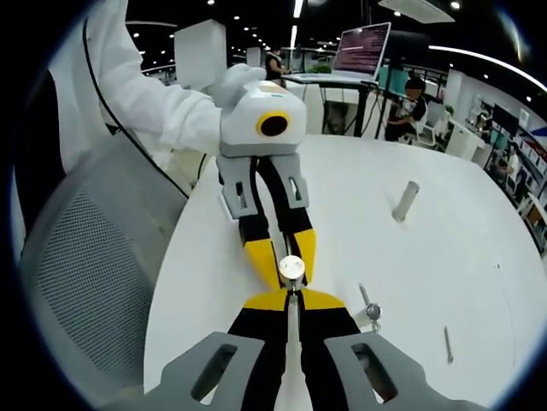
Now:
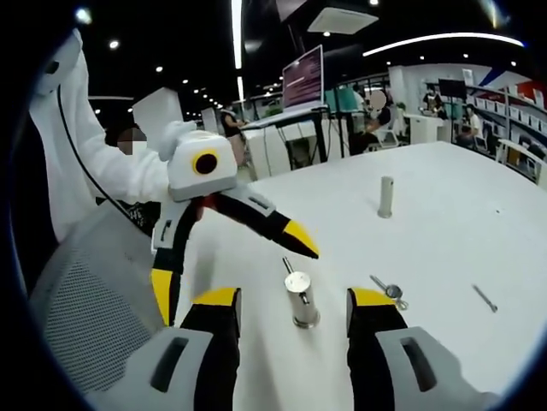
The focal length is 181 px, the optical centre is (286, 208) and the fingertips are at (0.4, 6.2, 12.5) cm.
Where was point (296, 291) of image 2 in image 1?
[287, 277]
